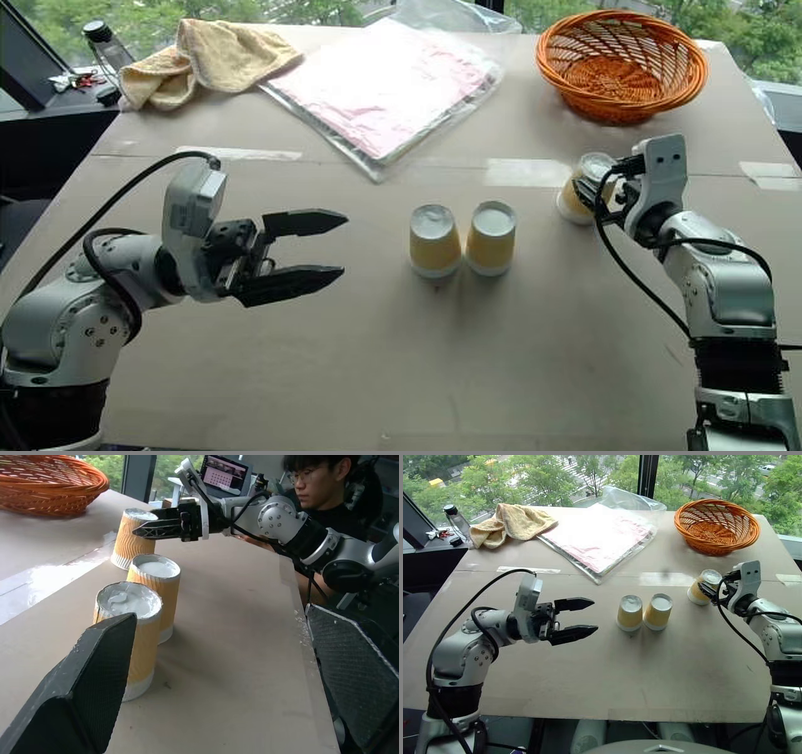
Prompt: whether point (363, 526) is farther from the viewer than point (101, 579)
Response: Yes

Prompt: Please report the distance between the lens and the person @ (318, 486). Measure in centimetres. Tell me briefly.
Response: Around 79.9 cm.

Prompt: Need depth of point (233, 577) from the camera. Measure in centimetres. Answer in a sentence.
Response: It's roughly 48.7 cm from the lens.

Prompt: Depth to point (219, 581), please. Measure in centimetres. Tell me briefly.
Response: About 45.3 cm from the camera.

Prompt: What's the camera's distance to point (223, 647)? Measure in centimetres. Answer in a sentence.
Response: I'd say 30.7 cm.

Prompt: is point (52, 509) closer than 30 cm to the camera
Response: No

